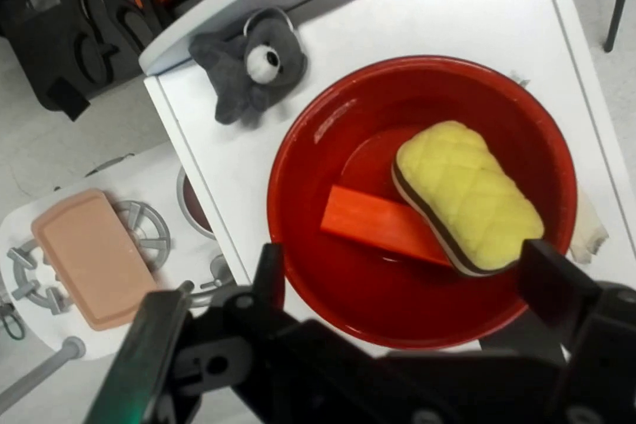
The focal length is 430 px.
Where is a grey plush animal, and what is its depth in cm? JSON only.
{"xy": [258, 64], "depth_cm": 23.3}
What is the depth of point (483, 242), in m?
0.217
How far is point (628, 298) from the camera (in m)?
0.114
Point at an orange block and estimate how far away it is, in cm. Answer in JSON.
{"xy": [379, 223], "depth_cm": 26.3}
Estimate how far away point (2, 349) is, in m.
1.341
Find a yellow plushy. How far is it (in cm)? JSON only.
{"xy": [468, 189], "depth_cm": 22.2}
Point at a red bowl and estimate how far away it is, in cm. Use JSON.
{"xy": [420, 321], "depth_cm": 25.2}
